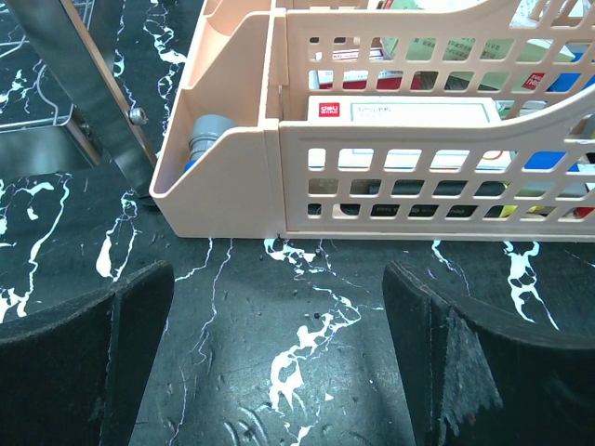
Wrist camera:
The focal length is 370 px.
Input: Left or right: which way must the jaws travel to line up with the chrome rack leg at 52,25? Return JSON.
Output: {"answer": "left"}
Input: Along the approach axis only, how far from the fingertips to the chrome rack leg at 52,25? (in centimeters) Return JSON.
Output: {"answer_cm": 6.6}
